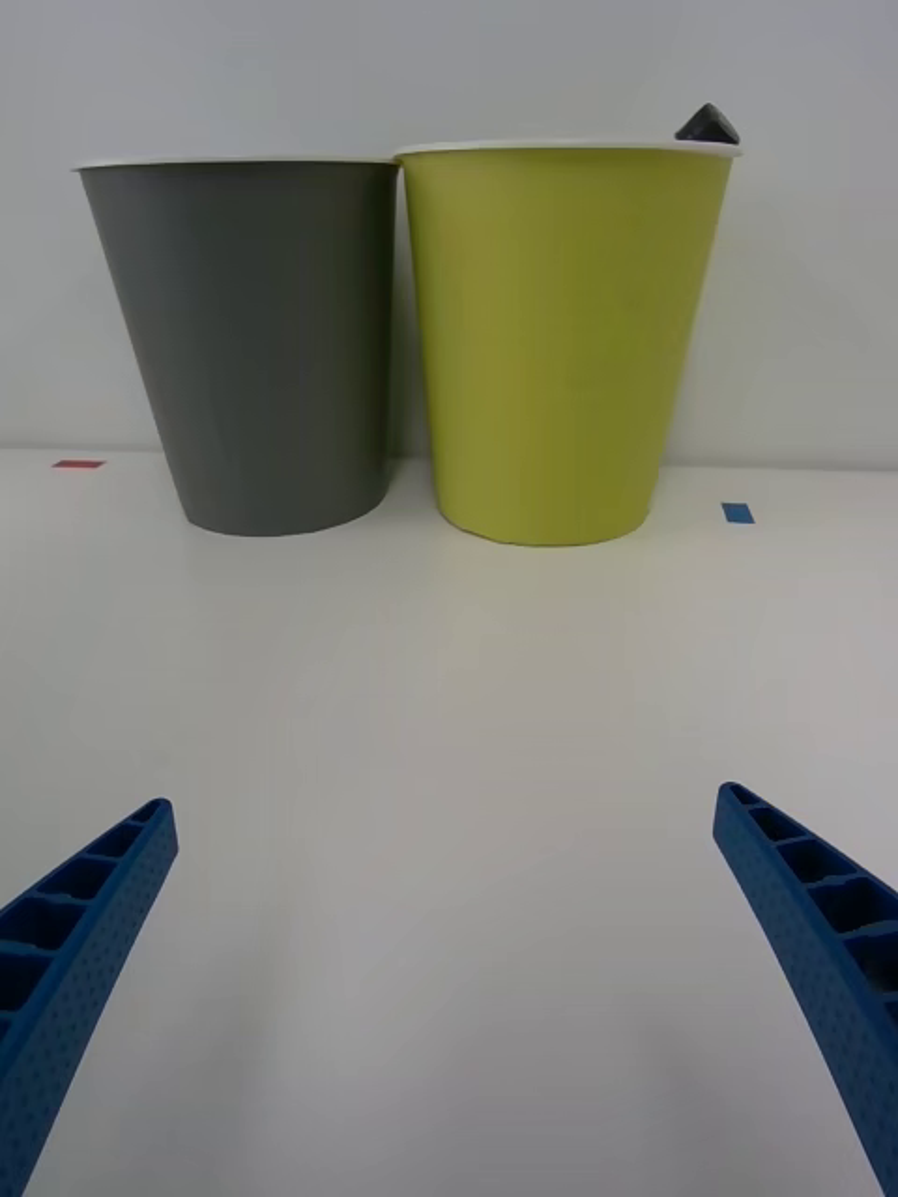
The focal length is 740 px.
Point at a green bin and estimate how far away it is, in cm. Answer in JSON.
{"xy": [554, 339], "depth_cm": 41.6}
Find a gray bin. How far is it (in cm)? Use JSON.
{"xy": [251, 339], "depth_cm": 44.0}
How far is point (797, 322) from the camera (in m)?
0.566
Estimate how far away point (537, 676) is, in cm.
36.0
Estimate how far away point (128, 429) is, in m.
0.694
